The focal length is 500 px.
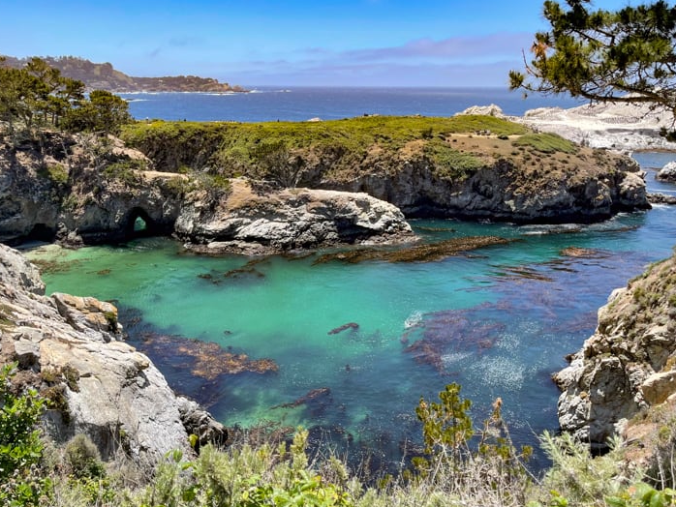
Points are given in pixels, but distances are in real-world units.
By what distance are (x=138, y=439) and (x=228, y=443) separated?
15.4 feet

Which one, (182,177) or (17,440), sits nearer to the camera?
(17,440)

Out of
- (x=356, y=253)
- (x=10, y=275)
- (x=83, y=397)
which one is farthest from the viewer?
(x=356, y=253)

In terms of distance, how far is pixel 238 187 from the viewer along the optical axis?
4768 centimetres

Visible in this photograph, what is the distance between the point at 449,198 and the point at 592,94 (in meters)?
47.8

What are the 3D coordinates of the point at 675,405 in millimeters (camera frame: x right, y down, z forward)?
(7140, 3223, 10596)

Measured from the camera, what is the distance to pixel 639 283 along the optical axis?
55.7 feet

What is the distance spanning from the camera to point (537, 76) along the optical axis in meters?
11.4

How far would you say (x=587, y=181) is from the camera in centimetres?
5713

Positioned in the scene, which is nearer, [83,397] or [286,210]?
[83,397]

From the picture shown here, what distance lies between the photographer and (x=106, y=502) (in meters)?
7.52

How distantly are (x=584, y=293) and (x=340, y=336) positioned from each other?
57.3 feet

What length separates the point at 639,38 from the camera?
10.4m

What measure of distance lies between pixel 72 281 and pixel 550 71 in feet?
114

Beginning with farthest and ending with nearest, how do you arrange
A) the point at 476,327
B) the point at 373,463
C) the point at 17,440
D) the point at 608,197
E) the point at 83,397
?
the point at 608,197
the point at 476,327
the point at 373,463
the point at 83,397
the point at 17,440

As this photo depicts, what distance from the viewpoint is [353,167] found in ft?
199

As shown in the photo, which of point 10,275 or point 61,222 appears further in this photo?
point 61,222

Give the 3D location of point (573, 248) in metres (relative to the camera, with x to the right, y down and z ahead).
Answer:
(21.27, -0.49, 44.96)

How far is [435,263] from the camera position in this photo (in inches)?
1596

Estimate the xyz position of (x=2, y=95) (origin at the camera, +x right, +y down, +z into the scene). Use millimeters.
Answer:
(-30407, -14362, 45308)

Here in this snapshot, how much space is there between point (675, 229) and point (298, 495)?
57.2 meters

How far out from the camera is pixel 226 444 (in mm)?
18281

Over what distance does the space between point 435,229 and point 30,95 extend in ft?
137
